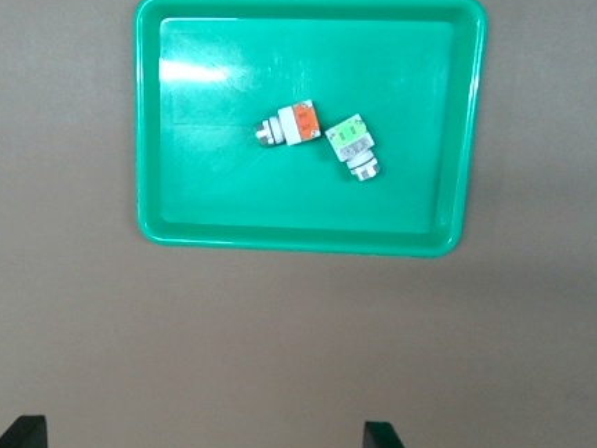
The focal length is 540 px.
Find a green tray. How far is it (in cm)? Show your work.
Location: (221, 58)
Opposite edges: (135, 119), (472, 126)
Size in pixels = sqrt((472 - 135)^2 + (126 - 119)^2) = 337 px
True size ≈ 33.7 cm
Distance from the camera = focal length * true size / size in pixels = 540 * 33.7 / 337 = 54.0 cm
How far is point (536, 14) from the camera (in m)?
0.513
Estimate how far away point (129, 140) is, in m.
0.577
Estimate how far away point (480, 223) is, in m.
0.566
